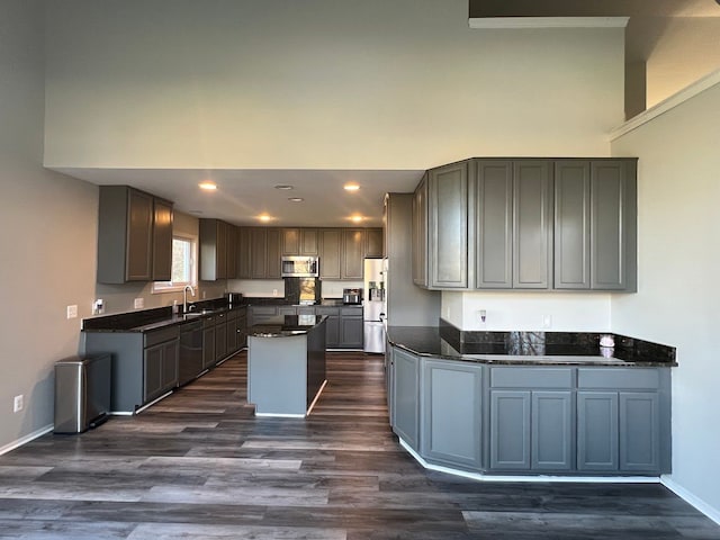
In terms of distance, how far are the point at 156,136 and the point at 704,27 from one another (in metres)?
5.12

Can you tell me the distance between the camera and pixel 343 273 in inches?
322

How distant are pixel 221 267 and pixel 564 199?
18.7ft

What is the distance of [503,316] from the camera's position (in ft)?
11.9

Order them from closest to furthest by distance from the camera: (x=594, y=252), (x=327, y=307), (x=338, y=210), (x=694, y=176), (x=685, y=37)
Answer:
1. (x=694, y=176)
2. (x=594, y=252)
3. (x=685, y=37)
4. (x=338, y=210)
5. (x=327, y=307)

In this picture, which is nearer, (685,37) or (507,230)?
(507,230)

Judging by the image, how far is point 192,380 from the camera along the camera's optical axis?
5527 millimetres

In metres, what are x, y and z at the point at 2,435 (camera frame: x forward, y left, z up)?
(3.30, 2.87, -1.33)

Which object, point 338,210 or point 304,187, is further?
point 338,210

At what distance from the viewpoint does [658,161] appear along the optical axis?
3.01m

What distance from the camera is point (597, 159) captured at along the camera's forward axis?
3281 millimetres

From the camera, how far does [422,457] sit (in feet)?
10.3

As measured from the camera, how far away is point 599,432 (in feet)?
9.45

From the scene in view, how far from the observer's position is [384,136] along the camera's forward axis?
3.63 m

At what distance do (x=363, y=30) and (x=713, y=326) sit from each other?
3.45 meters

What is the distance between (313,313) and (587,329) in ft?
16.4

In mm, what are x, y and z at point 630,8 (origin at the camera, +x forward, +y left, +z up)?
(3551, -2334, 2256)

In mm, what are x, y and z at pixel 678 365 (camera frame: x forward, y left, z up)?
(2785, -2158, -643)

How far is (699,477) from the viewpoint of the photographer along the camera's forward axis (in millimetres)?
2605

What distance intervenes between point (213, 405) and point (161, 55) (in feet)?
11.5

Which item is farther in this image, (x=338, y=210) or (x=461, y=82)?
(x=338, y=210)

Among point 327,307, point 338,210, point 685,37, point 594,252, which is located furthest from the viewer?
point 327,307

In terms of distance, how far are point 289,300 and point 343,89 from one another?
5.14m
